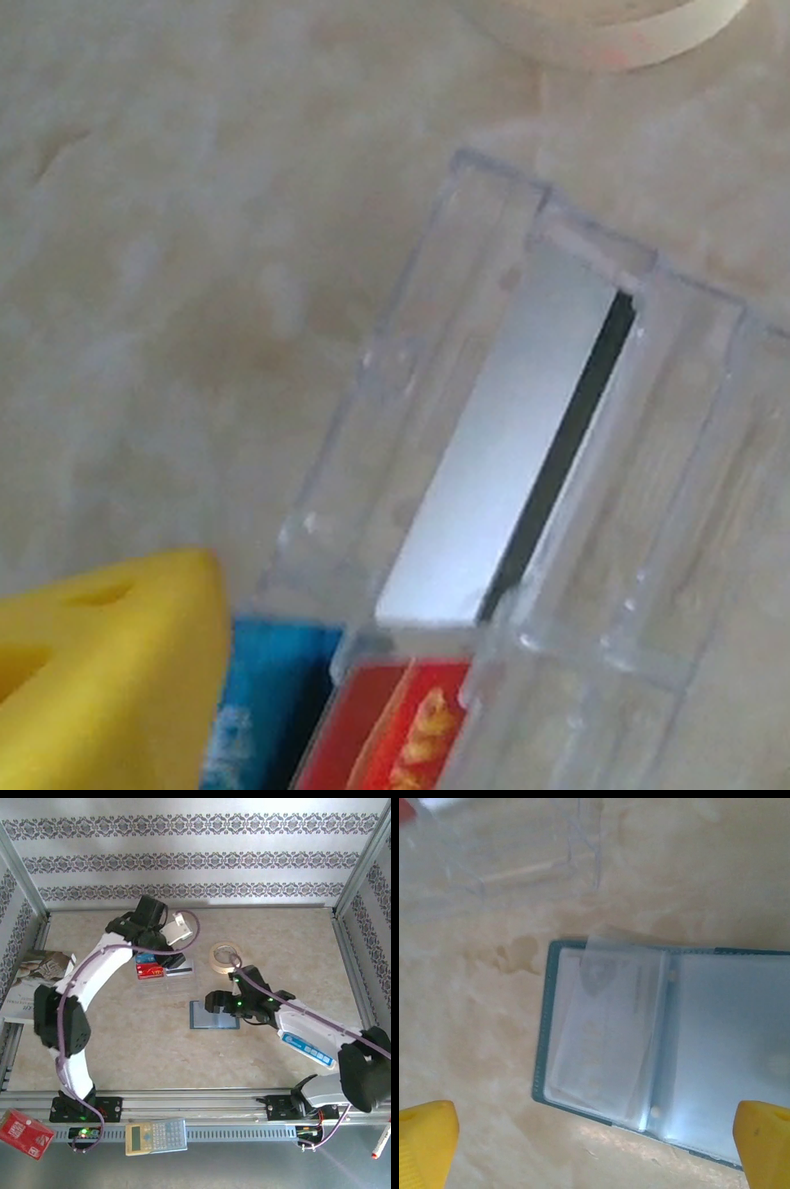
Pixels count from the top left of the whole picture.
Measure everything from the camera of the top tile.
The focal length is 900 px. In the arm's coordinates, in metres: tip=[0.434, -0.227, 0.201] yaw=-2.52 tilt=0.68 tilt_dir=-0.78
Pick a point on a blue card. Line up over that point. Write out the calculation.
Blue card: at (256, 722)
Spot straight below the gripper: (601, 512)
Gap right in the image ≈ -0.069 m
Gap up in the image ≈ -0.039 m
Image right, in the arm's axes = (cos(yaw), sin(yaw)) = (cos(-2.52), sin(-2.52)) = (-0.813, -0.582)
Image up, in the arm's axes = (-sin(yaw), cos(yaw)) = (0.582, -0.813)
Move = gap right × image right + gap up × image up = -0.069 × (-0.813, -0.582) + (-0.039) × (0.582, -0.813) = (0.033, 0.072) m
New position = tip + move = (0.434, -0.227) + (0.033, 0.072) = (0.467, -0.155) m
Length of the move = √(0.033² + 0.072²) = 0.079 m
Lined up to begin with (within 0.02 m)? 0.079 ≥ 0.02, so no
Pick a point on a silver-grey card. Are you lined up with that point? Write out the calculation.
Silver-grey card: at (508, 448)
Spot straight below the gripper: (601, 512)
Gap right in the image ≈ -0.016 m
Gap up in the image ≈ 0.017 m
Image right, in the arm's axes = (cos(yaw), sin(yaw)) = (cos(-2.52), sin(-2.52)) = (-0.813, -0.582)
Image up, in the arm's axes = (-sin(yaw), cos(yaw)) = (0.582, -0.813)
Move = gap right × image right + gap up × image up = -0.016 × (-0.813, -0.582) + 0.017 × (0.582, -0.813) = (0.023, -0.005) m
New position = tip + move = (0.434, -0.227) + (0.023, -0.005) = (0.457, -0.232) m
Length of the move = √(0.023² + (-0.005)²) = 0.024 m
Lined up (within 0.02 m)? 0.024 ≥ 0.02, so no
